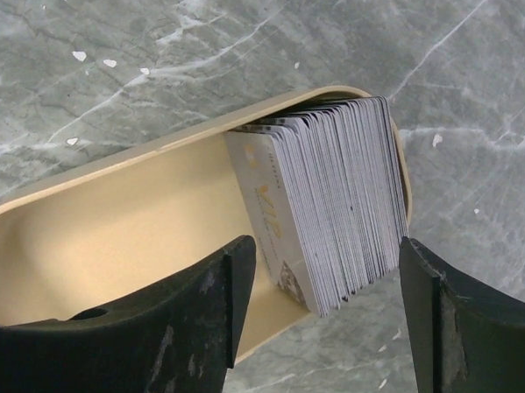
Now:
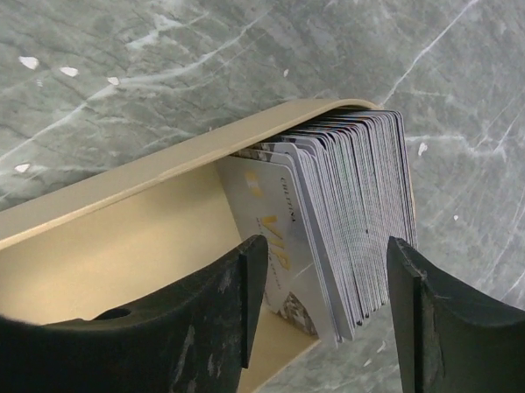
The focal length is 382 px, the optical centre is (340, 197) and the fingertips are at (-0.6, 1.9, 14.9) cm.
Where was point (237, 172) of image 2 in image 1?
[240, 148]
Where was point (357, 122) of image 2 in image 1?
[341, 103]
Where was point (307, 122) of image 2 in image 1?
[298, 105]
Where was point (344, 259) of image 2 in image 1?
[328, 234]
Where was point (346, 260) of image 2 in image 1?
[330, 235]
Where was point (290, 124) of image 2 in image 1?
[281, 106]
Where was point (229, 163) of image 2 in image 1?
[234, 140]
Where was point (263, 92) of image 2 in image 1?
[275, 82]
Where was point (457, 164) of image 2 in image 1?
[477, 157]
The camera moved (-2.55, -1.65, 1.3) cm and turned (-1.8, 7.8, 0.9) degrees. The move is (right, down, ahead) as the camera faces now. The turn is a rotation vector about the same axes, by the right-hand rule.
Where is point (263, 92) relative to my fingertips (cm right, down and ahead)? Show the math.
In image 1: (275, 82)
Lens distortion: small
Without the rotation = (275, 82) rotated by (1.8, -7.8, -0.9) degrees = (217, 66)
Parallax in x = 217 - 263 = -46 px
Pixels from centre = 217 - 340 = -123 px
Depth = (focal length * move right - pixels from centre * move ahead) / parallax = (382 * (-2.55) - (-123) * 1.3) / (-46) = (-974.1 - (-159.9)) / (-46) = -814.2 / (-46) = 17.7 cm
Right of the camera = (x - centre x) * depth / focal length = (263 - 340) * 17.7 / 382 = -3.6 cm
Down from the camera = (y - centre y) * depth / focal length = (92 - 197) * 17.7 / 382 = -4.9 cm
Offset = (right, down, depth) - fingertips = (-3.6, -4.9, 17.7) - (-0.6, 1.9, 14.9) = (-3.0, -6.8, 2.8) cm
Between the fingers? no
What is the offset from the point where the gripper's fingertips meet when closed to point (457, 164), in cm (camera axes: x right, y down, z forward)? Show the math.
In image 1: (477, 157)
Lens distortion: small
Without the rotation = (477, 157) rotated by (1.8, -7.8, -0.9) degrees = (420, 145)
Parallax in x = 420 - 457 = -37 px
Pixels from centre = 420 - 340 = 80 px
Depth = (focal length * move right - pixels from centre * move ahead) / parallax = (382 * (-2.55) - 80 * 1.3) / (-37) = (-974.1 - 104) / (-37) = -1078.1 / (-37) = 29.1 cm
Right of the camera = (x - centre x) * depth / focal length = (457 - 340) * 29.1 / 382 = 8.9 cm
Down from the camera = (y - centre y) * depth / focal length = (164 - 197) * 29.1 / 382 = -2.5 cm
Offset = (right, down, depth) - fingertips = (8.9, -2.5, 29.1) - (-0.6, 1.9, 14.9) = (9.5, -4.4, 14.2) cm
Between the fingers? no
